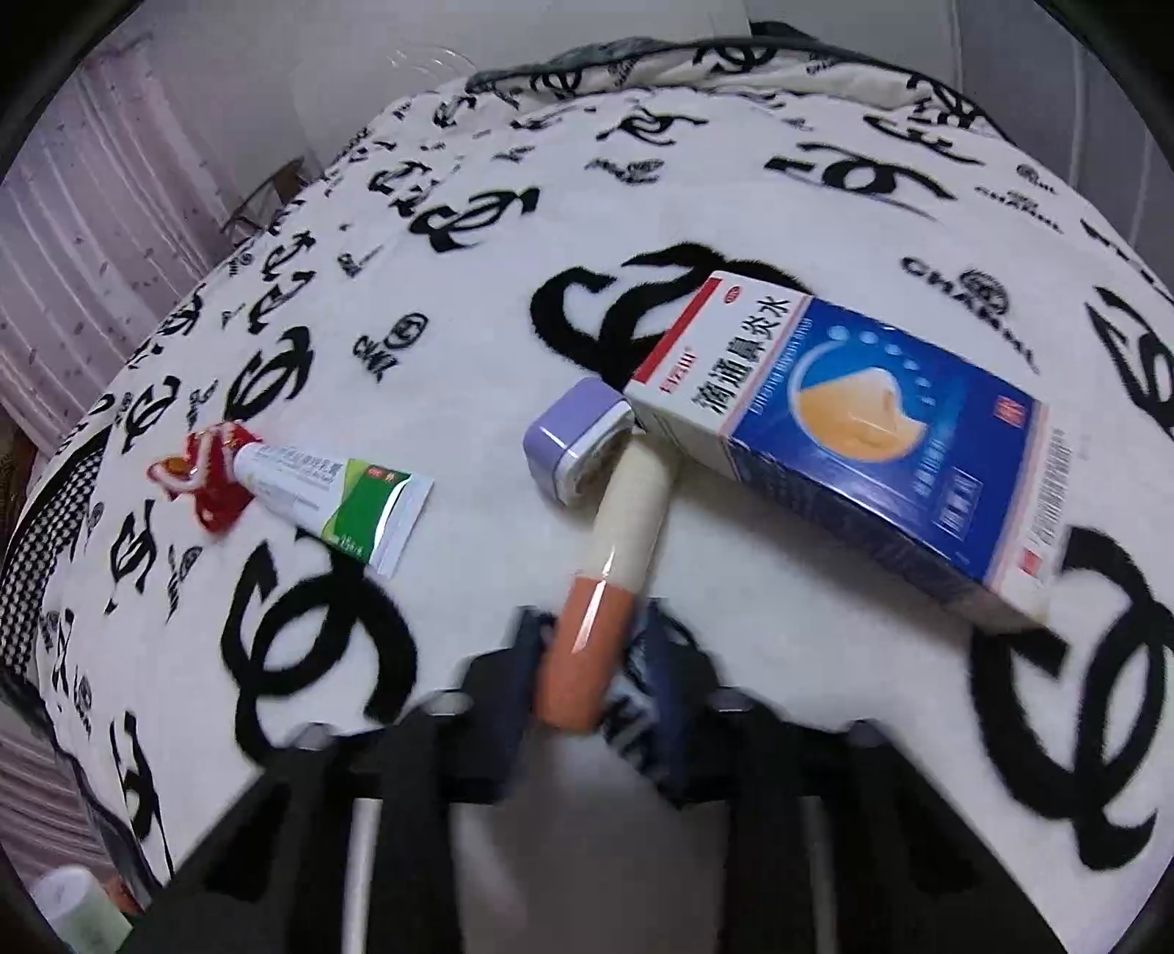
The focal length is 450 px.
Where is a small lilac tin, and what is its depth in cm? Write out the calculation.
Pixel: (579, 439)
Opposite edges: (537, 488), (610, 387)
Span in the image = sqrt((610 - 537)^2 + (488 - 387)^2) = 125 px
True span: about 3.5 cm
Distance from the camera = focal length * true span / span in the image = 450 * 3.5 / 125 = 12.6 cm
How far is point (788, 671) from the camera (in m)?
0.090
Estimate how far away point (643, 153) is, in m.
0.246
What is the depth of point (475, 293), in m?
0.198
